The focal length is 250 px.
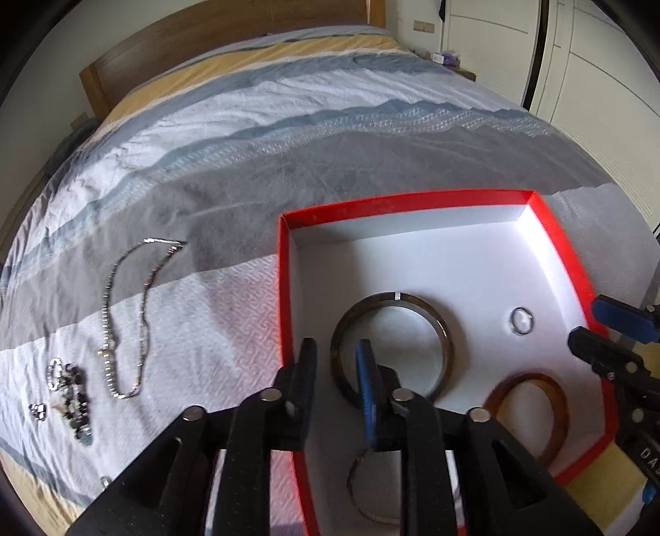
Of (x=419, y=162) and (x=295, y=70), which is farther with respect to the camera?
(x=295, y=70)

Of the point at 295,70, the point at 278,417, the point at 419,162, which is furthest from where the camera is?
the point at 295,70

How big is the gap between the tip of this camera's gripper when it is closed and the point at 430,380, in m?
0.06

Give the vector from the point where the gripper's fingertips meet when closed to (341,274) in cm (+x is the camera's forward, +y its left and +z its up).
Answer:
(3.9, -0.4, 3.9)

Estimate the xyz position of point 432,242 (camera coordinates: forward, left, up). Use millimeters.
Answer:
(178, -71, 29)

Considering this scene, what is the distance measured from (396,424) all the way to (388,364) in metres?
0.07

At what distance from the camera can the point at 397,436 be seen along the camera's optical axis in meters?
0.07

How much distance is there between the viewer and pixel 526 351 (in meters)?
0.13

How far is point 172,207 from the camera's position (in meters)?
0.22

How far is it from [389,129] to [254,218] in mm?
215

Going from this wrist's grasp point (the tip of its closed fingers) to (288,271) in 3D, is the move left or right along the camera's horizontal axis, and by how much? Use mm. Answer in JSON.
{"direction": "left", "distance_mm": 28}

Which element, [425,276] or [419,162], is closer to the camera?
[425,276]

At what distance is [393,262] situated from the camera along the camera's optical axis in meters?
0.17

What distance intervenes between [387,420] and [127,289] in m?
0.23

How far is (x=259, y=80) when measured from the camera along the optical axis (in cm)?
50.7

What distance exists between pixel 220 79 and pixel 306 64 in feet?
1.02

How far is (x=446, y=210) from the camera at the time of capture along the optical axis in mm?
167

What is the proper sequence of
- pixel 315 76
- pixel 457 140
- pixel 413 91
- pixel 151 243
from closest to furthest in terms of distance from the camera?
1. pixel 151 243
2. pixel 457 140
3. pixel 413 91
4. pixel 315 76

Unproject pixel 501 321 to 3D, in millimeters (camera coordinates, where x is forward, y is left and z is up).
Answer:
(146, -113, -27)

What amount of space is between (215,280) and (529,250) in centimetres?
25.4

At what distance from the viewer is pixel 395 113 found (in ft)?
1.02

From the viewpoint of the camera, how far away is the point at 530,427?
0.11 m

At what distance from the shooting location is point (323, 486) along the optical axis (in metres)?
0.11

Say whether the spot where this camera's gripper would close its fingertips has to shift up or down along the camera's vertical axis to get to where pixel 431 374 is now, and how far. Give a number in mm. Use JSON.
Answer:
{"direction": "down", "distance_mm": 20}

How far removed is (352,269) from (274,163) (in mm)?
162

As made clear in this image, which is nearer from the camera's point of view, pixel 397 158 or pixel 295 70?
pixel 397 158

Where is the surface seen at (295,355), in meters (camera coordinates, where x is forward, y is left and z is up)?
(0.125, 0.021, -0.038)
